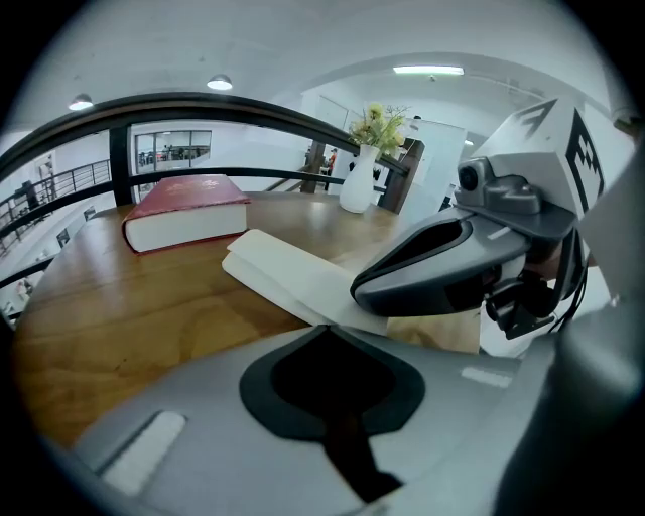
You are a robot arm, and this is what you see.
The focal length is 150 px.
1. depth from camera for the book at <185, 207>
Measure in centimetres. Answer in a sentence.
The z-distance from the camera to the book at <185, 207> is 14.2 centimeters.
2. Do you think the case at <286, 271> or the spot at pixel <278, 172> is closer to the camera? Answer in a sentence.
The case at <286, 271> and the spot at pixel <278, 172> differ in depth, and the closer of them is the case at <286, 271>.
3. From where this photo was taken, how far away is the spot at pixel <199, 266>? Measure in centimetres. Answer in a sentence.
Relative to the camera, the spot at pixel <199, 266> sits at a depth of 13.7 centimeters.
4. Check if the spot at pixel <238, 318> is closer to camera than the spot at pixel <236, 223>. Answer yes or no.
Yes
5. From this vantage point, how far off is the spot at pixel <465, 241>? Measure in centimetres. Answer in a sentence.
The estimated depth of the spot at pixel <465, 241> from the camera is 6.5 centimeters.
6. dist the spot at pixel <236, 223> to the book at <185, 207>? Measure in centimetres. Answer in a sentence.
The direct distance between the spot at pixel <236, 223> and the book at <185, 207> works out to 7.0 centimeters.
